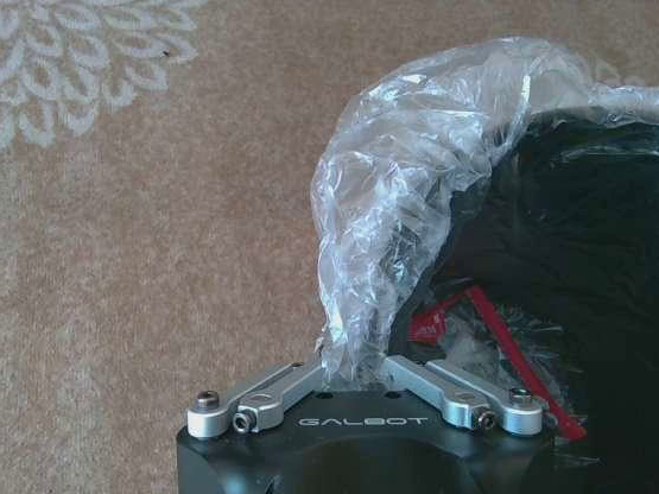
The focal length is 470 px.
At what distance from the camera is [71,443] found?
1.247 ft

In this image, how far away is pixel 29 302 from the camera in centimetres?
41.5

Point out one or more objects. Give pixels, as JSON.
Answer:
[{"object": "thin clear plastic liner", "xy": [417, 202]}]

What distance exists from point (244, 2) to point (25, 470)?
564mm

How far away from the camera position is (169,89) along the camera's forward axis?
53.1 cm

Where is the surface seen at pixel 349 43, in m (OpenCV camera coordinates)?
(0.026, -0.265, 0.607)

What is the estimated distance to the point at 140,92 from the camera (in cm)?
52.3

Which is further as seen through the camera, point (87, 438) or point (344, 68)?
point (344, 68)

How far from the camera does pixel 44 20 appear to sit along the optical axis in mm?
537

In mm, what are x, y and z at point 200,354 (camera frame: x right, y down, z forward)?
(-118, 98, 426)

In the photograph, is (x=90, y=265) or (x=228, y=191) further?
(x=228, y=191)

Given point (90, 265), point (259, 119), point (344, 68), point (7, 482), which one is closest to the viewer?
point (7, 482)

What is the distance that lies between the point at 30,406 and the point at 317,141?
0.379m

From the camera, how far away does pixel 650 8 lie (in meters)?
0.743

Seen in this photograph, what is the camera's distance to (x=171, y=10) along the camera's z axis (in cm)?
57.7

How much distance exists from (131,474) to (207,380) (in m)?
0.093

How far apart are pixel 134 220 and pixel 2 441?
0.216m

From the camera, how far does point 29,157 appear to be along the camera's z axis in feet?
1.539
